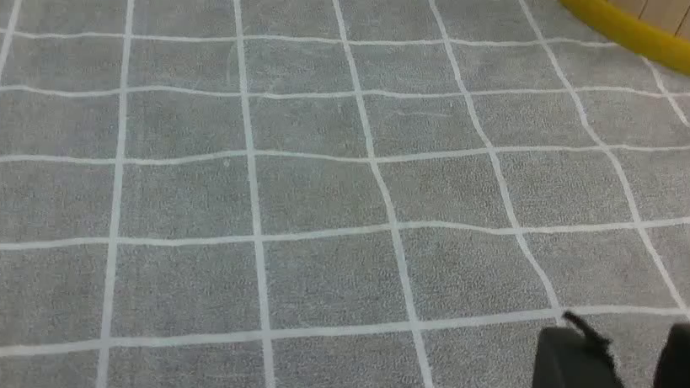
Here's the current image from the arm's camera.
The actual distance between point [69, 98] and point [3, 155] is close to 3.7 cm.
The actual distance between point [656, 145] and point [27, 35] is close to 26.9 cm.
The actual distance between point [286, 15] and point [29, 255] is close to 17.1 cm.
The z-distance from the camera to point [69, 98] is 29.7 cm.
